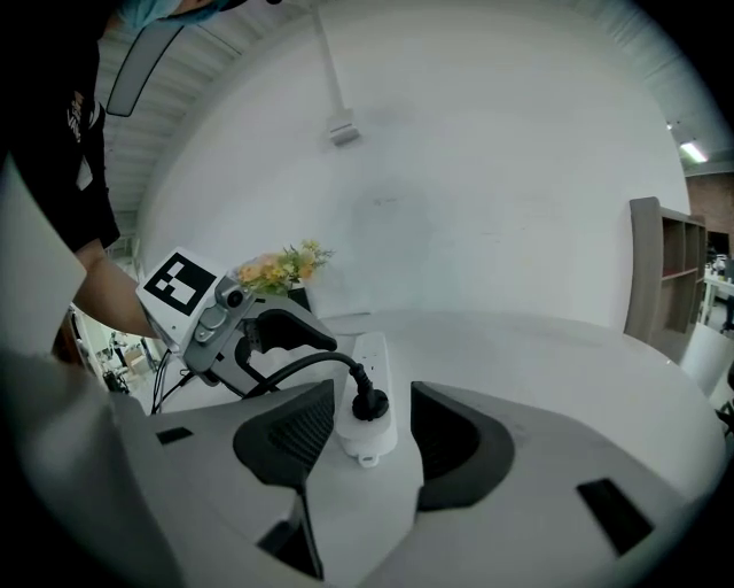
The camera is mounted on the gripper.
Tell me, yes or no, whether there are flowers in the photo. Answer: Yes, there are flowers on the far side of the table.
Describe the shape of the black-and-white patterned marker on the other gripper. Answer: Square
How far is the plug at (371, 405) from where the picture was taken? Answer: 145 millimetres
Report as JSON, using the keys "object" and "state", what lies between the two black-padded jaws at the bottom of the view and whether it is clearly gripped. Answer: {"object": "white power strip with a black plug in it", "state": "between the open jaws, not clearly gripped"}
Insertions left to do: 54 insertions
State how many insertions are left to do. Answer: 54 insertions
